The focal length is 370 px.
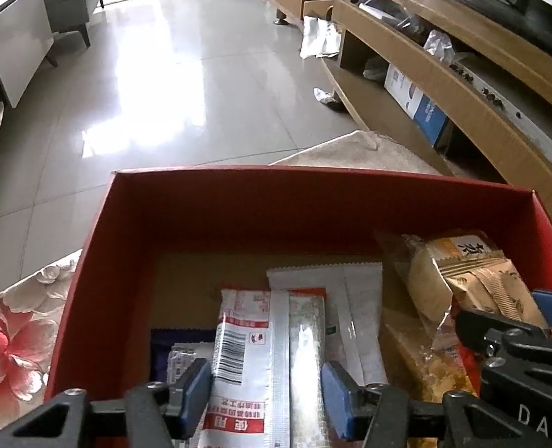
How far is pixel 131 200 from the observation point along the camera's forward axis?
0.690 feet

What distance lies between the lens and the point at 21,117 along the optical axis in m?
0.915

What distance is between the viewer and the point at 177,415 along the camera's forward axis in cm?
9.0

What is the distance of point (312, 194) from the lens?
0.704 ft

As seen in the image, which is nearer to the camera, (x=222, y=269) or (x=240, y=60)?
(x=222, y=269)

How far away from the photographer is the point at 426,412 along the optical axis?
8.5 cm

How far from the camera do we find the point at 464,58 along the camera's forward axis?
0.433m

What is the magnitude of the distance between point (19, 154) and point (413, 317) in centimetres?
98.1

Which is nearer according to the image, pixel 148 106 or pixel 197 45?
pixel 148 106

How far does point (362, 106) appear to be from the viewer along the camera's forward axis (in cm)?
69.1

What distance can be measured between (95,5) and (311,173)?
1.770m

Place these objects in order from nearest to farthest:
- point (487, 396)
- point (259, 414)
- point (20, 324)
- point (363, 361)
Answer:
1. point (487, 396)
2. point (259, 414)
3. point (363, 361)
4. point (20, 324)

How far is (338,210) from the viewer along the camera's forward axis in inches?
8.79

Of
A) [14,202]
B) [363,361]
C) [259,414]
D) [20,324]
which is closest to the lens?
[259,414]

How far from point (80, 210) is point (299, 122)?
526mm

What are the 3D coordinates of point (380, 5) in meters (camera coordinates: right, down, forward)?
(0.201, -0.435, 0.608)

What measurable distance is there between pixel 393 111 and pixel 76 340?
693 mm

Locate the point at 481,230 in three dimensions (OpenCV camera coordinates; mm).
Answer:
(133, 0, 213)

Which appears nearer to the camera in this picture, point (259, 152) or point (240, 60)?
point (259, 152)

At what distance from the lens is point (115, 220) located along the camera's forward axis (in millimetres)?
193

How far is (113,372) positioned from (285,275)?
0.114m

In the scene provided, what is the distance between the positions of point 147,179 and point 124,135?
0.710 m

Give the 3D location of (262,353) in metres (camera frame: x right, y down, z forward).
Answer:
(-0.006, 0.056, 0.153)
